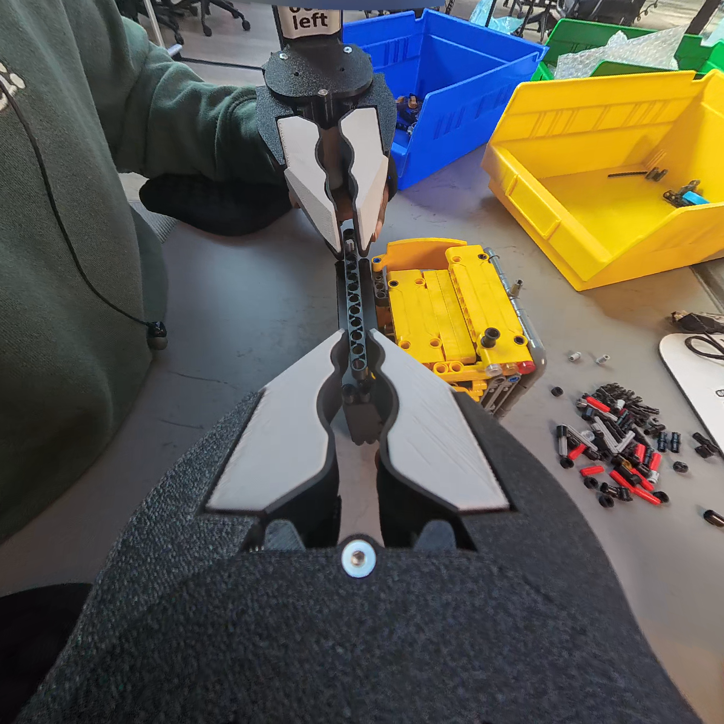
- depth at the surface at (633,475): 21.3cm
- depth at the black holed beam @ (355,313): 15.4cm
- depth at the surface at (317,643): 4.2cm
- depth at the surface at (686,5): 339.3cm
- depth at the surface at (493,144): 34.9cm
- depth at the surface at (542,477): 7.0cm
